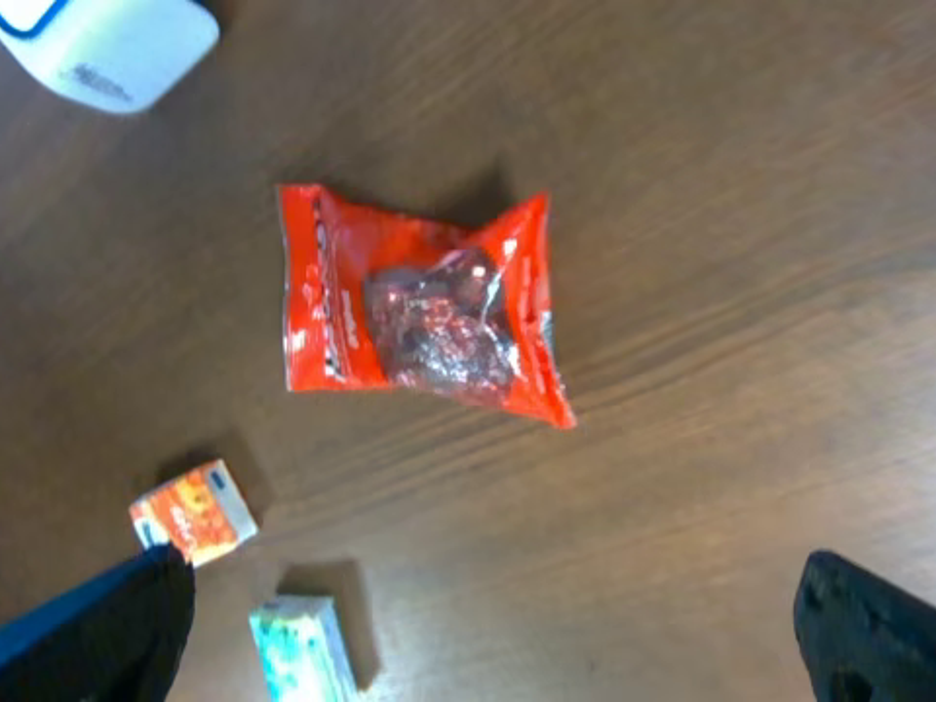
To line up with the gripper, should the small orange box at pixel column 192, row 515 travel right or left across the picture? right
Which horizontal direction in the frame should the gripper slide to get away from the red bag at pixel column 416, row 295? right
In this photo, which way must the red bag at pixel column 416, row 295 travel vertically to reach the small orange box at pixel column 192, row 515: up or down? down
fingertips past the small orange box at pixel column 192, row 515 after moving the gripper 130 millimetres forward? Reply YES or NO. NO
